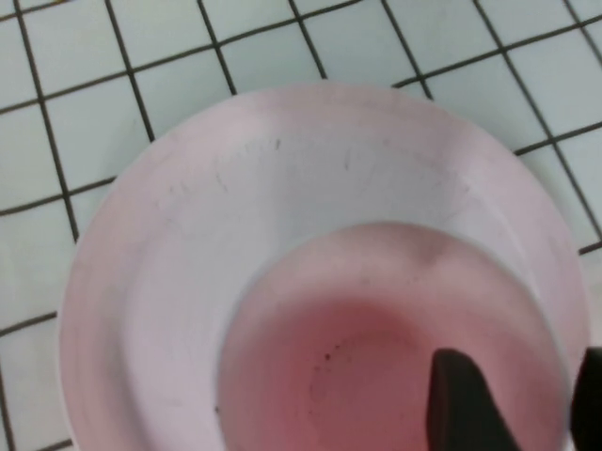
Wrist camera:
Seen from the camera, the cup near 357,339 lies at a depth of 240 mm.
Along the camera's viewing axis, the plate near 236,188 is 265 mm out.
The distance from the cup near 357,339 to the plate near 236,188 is 89 mm.
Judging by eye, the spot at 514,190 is 256 mm from the camera.
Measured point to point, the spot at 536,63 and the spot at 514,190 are 78 mm apart.
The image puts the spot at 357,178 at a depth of 265 mm.
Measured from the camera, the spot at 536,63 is 290 mm away.
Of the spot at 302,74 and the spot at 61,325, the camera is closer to the spot at 61,325.
